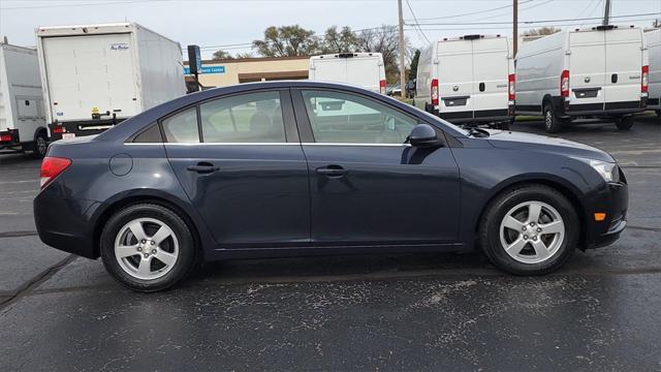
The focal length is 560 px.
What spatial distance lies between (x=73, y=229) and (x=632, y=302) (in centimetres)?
401

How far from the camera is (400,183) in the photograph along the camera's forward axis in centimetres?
418

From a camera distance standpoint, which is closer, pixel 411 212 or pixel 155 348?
pixel 155 348

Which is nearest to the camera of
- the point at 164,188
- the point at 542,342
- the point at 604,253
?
the point at 542,342

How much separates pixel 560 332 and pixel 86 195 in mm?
3387

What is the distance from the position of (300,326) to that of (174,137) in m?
1.73

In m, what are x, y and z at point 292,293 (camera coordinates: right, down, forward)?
(-0.28, 0.81, 4.21)

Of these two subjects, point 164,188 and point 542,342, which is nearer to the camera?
point 542,342

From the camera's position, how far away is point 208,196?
4180mm

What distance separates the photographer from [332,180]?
416 cm

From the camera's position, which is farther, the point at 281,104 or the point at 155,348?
the point at 281,104

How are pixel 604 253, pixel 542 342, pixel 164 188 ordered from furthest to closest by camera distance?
pixel 604 253
pixel 164 188
pixel 542 342

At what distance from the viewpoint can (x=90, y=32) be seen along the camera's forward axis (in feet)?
40.8

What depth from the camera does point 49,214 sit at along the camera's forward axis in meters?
4.28

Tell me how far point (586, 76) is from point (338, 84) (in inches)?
463

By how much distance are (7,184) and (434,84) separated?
9.69 metres

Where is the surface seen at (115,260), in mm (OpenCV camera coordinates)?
(-1626, 565, 4262)

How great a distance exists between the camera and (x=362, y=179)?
416 cm

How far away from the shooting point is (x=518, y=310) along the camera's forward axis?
12.3 ft

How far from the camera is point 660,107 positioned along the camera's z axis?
16219mm

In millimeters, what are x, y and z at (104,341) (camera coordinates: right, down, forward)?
(-1415, 974, 3539)

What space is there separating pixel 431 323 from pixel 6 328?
9.27 feet

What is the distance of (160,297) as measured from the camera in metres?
4.26
